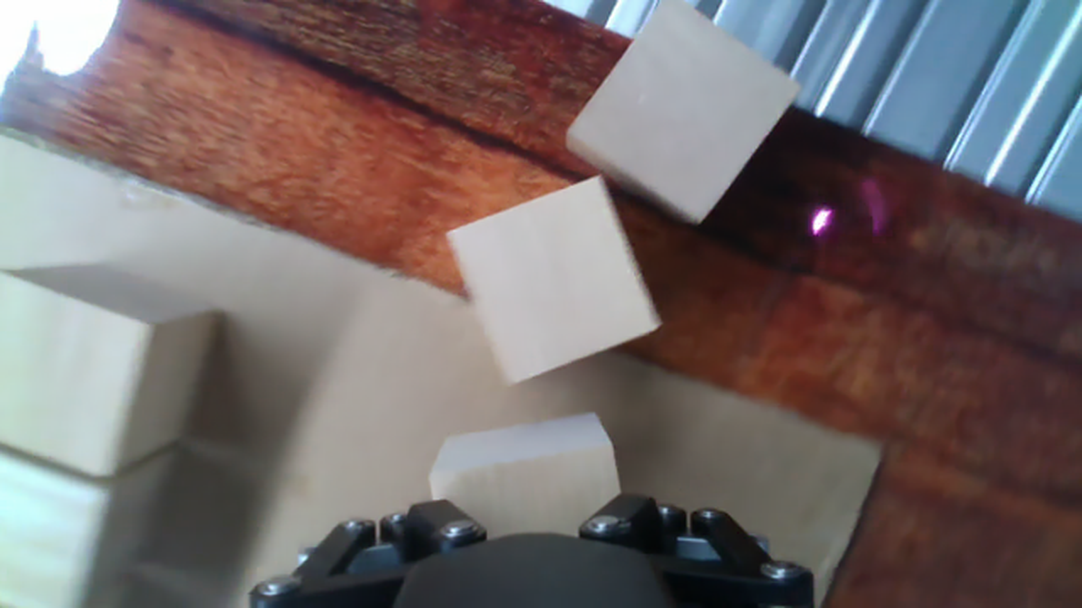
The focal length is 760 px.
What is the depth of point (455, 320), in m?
0.335
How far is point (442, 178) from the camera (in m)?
0.332
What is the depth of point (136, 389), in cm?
28.1
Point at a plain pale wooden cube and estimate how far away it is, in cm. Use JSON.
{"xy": [688, 102], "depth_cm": 26.8}
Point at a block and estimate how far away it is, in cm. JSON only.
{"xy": [546, 260], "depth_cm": 27.5}
